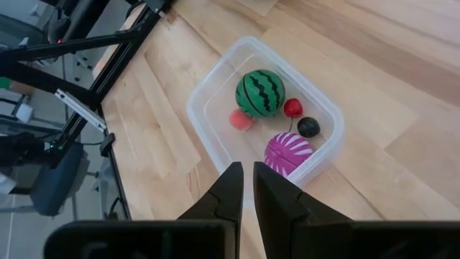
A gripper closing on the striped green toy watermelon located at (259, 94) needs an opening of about 5.8 cm.
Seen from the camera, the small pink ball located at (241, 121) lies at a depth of 31.9 cm.
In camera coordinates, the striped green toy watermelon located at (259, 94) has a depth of 27.2 cm.
